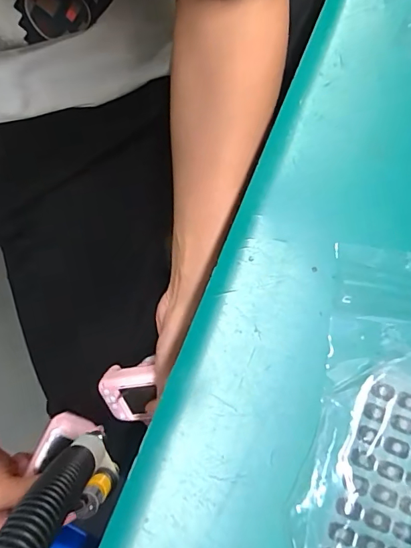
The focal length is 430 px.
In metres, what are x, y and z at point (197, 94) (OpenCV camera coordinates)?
(-0.005, -0.129, 0.309)

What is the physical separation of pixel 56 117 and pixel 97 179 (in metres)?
0.07

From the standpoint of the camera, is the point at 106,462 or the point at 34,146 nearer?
the point at 106,462

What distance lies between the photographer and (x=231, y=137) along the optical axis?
1.025 feet

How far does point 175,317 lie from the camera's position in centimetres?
36.3

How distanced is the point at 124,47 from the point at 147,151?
4.07 inches

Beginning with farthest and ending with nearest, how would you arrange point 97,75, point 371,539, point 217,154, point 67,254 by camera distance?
point 67,254 > point 97,75 > point 217,154 > point 371,539

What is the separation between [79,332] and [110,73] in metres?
0.26

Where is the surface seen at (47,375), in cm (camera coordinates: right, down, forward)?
(-17.0, 10.8, 47.5)

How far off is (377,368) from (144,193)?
1.079 ft

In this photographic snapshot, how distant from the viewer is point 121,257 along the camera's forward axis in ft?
1.55

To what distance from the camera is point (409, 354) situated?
0.21 metres

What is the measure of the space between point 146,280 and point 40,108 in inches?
7.75

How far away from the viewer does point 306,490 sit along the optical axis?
0.630ft

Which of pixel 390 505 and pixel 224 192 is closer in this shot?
pixel 390 505

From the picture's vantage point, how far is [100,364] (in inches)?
17.96

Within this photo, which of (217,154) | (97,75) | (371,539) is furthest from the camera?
(97,75)

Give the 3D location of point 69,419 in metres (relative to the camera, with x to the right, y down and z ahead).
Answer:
(-0.127, 0.136, 0.414)

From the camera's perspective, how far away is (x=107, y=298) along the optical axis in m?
0.47

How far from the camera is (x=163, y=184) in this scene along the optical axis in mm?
470

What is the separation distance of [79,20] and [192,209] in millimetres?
176

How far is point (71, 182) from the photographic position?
1.473 ft

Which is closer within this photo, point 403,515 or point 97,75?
point 403,515
